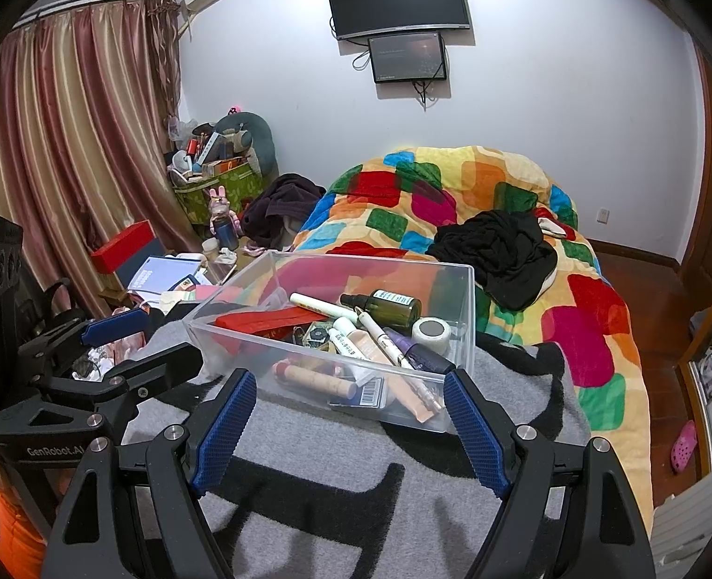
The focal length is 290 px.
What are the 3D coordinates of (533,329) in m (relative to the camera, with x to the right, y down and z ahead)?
(0.325, 0.069, 0.452)

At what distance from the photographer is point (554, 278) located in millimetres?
512

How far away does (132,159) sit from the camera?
1.25 meters

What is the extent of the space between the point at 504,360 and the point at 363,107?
1.66 metres

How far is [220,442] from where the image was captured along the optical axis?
73mm

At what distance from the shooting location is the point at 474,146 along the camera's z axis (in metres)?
0.77

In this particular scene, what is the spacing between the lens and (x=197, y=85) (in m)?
1.55

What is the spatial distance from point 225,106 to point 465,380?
2276mm

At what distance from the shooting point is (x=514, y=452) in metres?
0.07

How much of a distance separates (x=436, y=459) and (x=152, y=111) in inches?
91.75

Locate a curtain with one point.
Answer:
[74,153]

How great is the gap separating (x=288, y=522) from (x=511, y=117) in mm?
1782

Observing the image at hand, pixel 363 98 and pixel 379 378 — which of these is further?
pixel 363 98

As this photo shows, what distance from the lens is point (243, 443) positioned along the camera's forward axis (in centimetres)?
20.9

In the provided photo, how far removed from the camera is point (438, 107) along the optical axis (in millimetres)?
1325

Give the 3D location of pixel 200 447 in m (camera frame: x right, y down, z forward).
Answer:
(-0.044, 0.045, 0.064)

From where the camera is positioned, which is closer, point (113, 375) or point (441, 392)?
point (113, 375)

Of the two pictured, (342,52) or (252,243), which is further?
(342,52)
